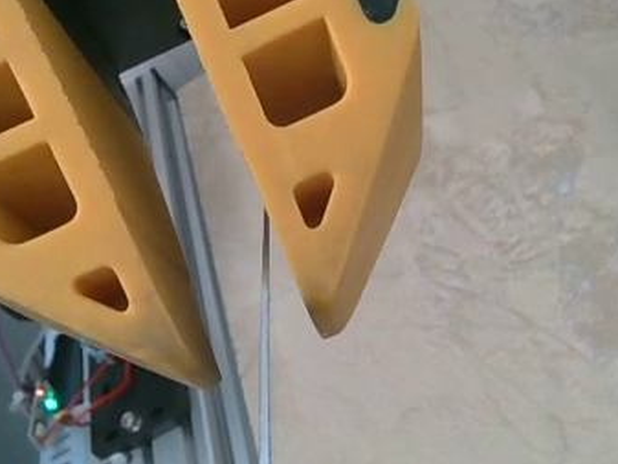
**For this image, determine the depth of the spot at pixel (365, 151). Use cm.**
Approx. 8.5cm.

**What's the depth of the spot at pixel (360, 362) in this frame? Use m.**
Approx. 0.394m.

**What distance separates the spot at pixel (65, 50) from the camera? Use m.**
Approx. 0.097m.

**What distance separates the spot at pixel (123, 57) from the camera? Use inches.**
Approx. 5.8in.

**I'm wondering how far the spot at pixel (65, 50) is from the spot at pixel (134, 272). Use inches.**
Approx. 1.4in.

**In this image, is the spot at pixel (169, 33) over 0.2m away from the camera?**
No.

